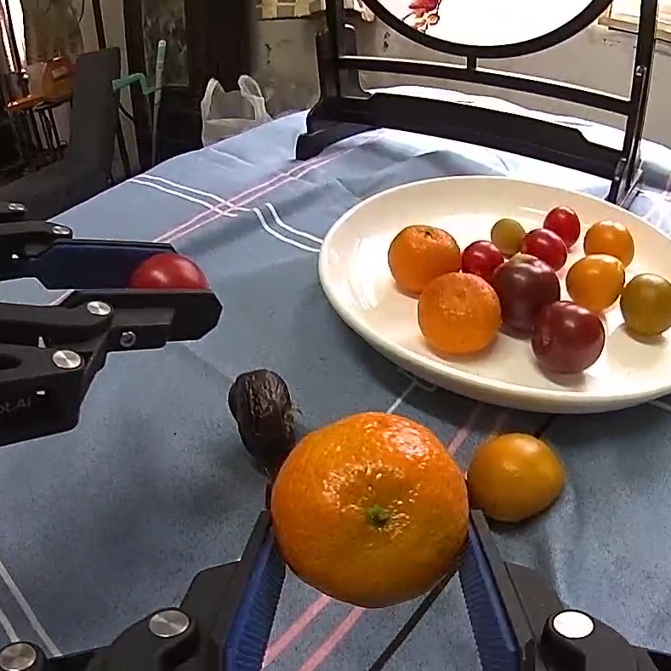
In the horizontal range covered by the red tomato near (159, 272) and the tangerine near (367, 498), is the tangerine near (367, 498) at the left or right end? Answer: Right.
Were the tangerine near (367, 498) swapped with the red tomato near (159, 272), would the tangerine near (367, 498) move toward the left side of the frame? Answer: Yes.
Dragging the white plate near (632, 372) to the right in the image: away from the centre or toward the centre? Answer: Away from the centre.
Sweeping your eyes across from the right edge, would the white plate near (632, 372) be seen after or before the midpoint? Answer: Before.
